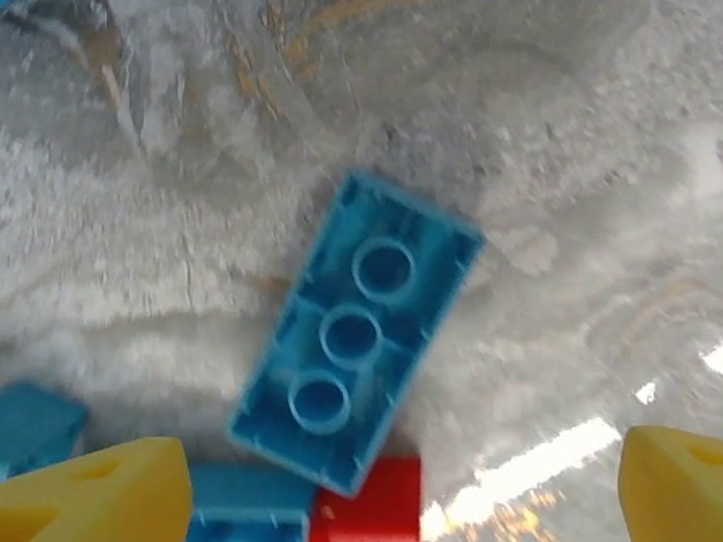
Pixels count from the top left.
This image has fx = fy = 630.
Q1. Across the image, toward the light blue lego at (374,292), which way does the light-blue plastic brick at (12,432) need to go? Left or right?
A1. right

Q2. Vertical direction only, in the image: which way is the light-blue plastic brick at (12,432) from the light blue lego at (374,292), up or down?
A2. down

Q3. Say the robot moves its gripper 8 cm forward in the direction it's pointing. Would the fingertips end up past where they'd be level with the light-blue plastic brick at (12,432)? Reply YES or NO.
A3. YES

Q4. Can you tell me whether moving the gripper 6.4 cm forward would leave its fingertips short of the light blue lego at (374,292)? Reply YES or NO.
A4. NO

